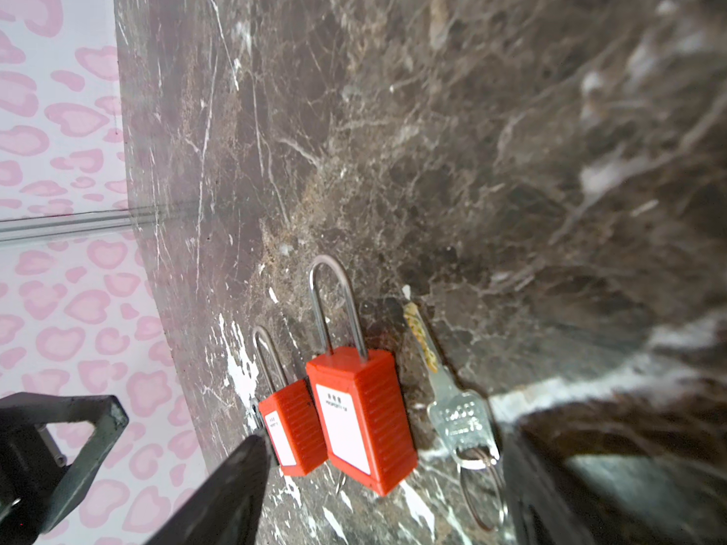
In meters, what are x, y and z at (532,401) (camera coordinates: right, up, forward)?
(0.046, -0.033, 0.087)

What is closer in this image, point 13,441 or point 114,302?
point 13,441

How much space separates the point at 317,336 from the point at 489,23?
147 millimetres

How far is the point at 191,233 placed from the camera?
0.34 m

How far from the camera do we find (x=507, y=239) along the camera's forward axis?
0.269 feet

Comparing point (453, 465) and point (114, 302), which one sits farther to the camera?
point (114, 302)

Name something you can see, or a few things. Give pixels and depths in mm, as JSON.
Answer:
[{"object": "ringed key", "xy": [453, 407], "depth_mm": 111}]

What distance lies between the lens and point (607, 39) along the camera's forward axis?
58 millimetres

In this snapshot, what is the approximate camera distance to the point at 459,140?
0.284ft

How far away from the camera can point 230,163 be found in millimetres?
220

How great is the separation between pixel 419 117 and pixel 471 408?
3.40 inches

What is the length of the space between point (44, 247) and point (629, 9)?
1.00 m

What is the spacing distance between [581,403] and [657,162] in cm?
5.3

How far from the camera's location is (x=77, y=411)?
162mm

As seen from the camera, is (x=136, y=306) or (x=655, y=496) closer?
(x=655, y=496)

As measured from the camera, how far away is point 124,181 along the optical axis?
2.376 ft

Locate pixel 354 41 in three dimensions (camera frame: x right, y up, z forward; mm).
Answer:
(-3, 72, 109)

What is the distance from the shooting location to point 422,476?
0.439 ft
